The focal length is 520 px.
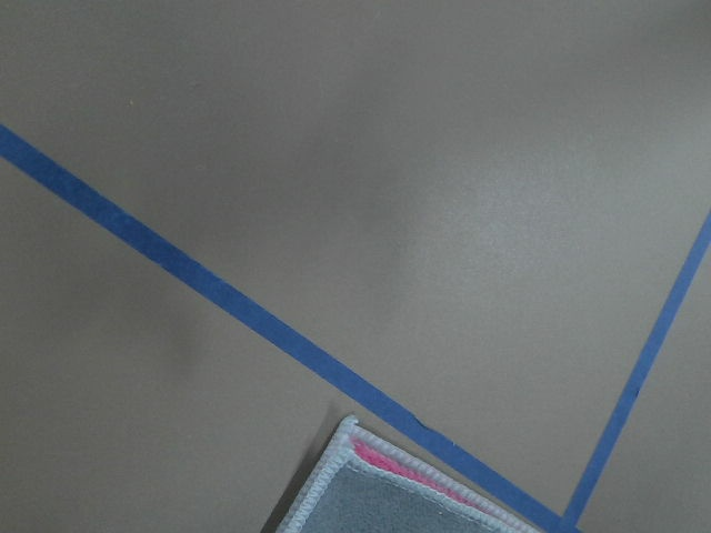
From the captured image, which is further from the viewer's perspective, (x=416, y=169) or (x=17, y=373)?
(x=416, y=169)

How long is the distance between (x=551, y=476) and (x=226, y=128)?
230mm

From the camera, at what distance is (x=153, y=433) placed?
20.8 centimetres

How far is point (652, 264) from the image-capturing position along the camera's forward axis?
0.287 metres

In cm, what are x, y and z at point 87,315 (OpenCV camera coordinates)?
(-10.6, 1.9, 20.3)

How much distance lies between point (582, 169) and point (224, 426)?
221 millimetres

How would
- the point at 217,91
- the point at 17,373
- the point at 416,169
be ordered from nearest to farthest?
the point at 17,373, the point at 217,91, the point at 416,169

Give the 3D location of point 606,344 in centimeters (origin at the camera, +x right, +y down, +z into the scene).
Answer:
(13.3, 4.0, 27.4)

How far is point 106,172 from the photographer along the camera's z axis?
0.207 meters

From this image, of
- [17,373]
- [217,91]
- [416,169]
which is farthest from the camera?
[416,169]

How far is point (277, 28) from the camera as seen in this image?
0.758ft

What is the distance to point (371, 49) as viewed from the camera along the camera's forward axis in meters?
0.244

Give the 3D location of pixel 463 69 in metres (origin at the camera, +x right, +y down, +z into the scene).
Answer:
(0.054, -0.100, 0.258)

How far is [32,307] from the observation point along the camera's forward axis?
0.197 meters

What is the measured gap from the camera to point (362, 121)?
241mm

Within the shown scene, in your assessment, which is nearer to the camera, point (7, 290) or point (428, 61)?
point (7, 290)

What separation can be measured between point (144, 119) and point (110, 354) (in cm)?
9.7

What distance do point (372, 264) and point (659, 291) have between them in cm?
16.9

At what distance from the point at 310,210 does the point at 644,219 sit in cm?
19.0

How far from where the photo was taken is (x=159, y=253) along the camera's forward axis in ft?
0.695

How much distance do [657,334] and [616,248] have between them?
0.179 ft

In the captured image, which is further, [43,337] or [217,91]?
[217,91]

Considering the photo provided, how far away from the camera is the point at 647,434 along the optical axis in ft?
0.916
